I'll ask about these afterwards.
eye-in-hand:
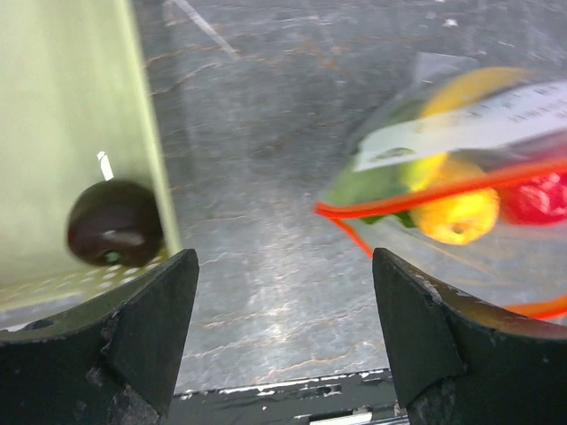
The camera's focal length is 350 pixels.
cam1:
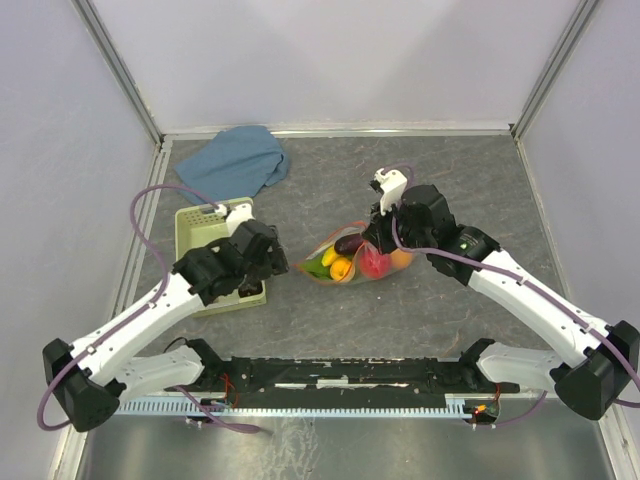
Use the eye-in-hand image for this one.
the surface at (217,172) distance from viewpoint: 28.6 centimetres.
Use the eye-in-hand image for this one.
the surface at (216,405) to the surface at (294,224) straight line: 18.1 centimetres.
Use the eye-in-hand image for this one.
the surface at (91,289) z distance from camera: 22.5 centimetres.
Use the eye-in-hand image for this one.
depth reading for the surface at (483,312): 8.0 centimetres.
